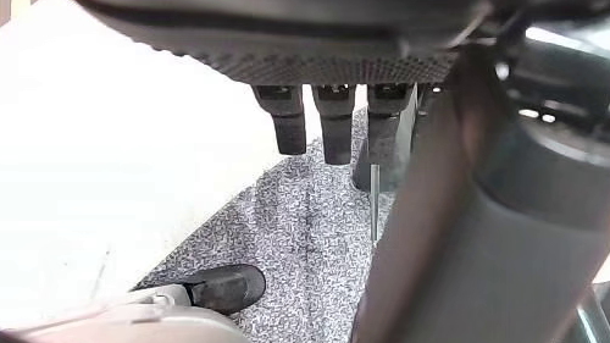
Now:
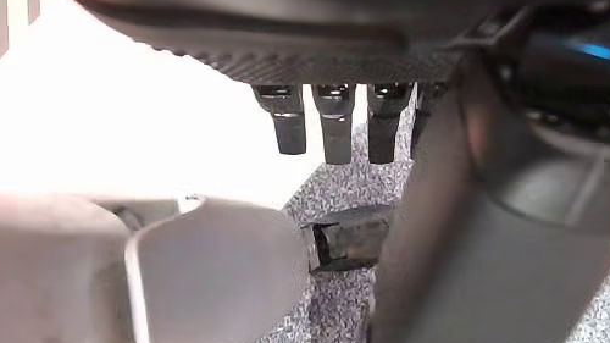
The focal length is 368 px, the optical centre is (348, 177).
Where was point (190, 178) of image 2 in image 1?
[75, 238]
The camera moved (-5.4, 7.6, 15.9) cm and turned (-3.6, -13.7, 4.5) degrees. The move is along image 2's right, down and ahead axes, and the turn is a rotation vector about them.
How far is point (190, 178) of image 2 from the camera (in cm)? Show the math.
In image 1: (75, 238)
Lens distortion: small
Corrected for the turn = (75, 238) rotated by (3.6, 13.7, -4.5) degrees = (198, 223)
Shift in y = 223 − 178 = 45 px
Pixels from centre = 223 − 177 = 46 px
Depth = (focal length × move down − pixels from centre × move ahead) ÷ shift = (368 × 7.6 − 46 × 15.9) ÷ 45 = (2796.8 − 731.4) ÷ 45 = 2065.4 ÷ 45 = 45.9 cm
